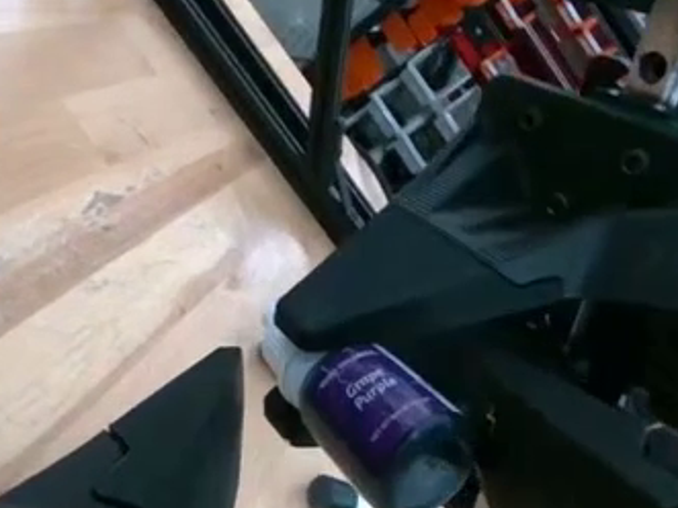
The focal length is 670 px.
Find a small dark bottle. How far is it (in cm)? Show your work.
Pixel: (382, 420)
Endpoints: (321, 446), (402, 365)
Span in pixels = √((402 − 321)² + (446 − 365)²) = 115 px
Physical span ≈ 1.7 cm
Distance = focal length × physical span ÷ span in pixels = 670 × 1.7 ÷ 115 = 9.9 cm
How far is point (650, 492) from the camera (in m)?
0.061
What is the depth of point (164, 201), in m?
0.405
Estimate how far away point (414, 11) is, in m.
2.348
